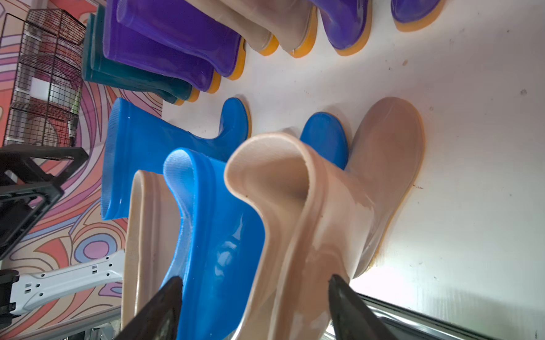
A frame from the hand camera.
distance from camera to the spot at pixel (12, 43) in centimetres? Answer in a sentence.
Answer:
Along the camera's viewing axis, the spot at pixel (12, 43) is 51.6cm out.
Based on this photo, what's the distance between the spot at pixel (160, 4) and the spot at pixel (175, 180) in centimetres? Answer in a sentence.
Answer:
The real-world distance between the spot at pixel (160, 4) and the spot at pixel (175, 180) is approximately 37.1cm.
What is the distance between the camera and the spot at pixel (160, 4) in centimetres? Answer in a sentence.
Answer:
The range from the camera to the spot at pixel (160, 4) is 36.1cm.
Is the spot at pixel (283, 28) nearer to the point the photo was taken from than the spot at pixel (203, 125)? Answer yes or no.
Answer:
Yes
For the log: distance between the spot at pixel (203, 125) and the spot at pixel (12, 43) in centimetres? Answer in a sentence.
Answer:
Measured point to point, the spot at pixel (203, 125) and the spot at pixel (12, 43) are 55.8cm apart.
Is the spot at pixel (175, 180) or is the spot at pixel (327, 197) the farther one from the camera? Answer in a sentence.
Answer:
Depth comparison of the spot at pixel (175, 180) and the spot at pixel (327, 197): the farther is the spot at pixel (175, 180).
